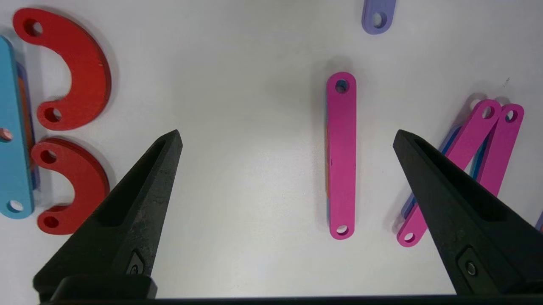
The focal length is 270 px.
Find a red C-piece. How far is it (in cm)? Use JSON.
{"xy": [62, 36], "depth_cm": 15.9}
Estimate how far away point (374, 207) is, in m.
0.22
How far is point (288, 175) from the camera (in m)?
0.21
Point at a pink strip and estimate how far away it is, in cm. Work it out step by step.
Position in the image: (342, 81)
Edges: (327, 155), (356, 155)
Size in the image = 356 - 327 = 29 px
True size ~ 2.1 cm
Distance = focal length * true size / size in the image = 270 * 2.1 / 29 = 19.6 cm
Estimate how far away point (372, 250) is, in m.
0.24
